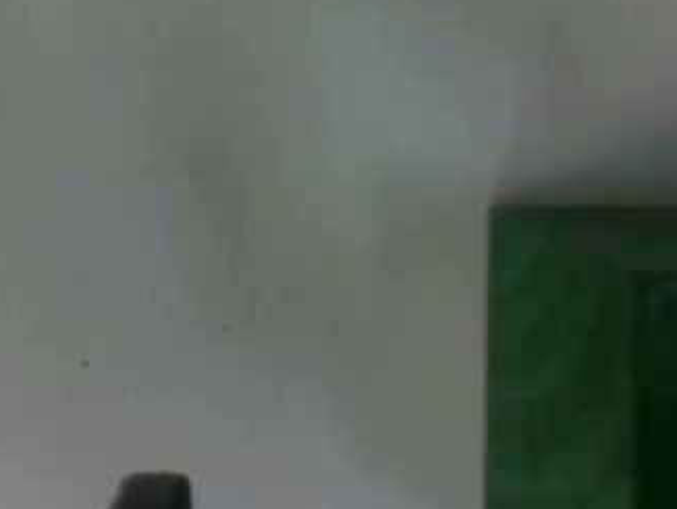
Prompt: How far does point <185, 358> sit from point <376, 266> (cm)?
Response: 2.9 cm

Prompt: What's nearer the camera in this picture, point <376, 266> or point <638, 370>?
Response: Point <638, 370>

Prompt: distance from point <19, 285> to point <223, 370> (cm)?
Response: 3.0 cm

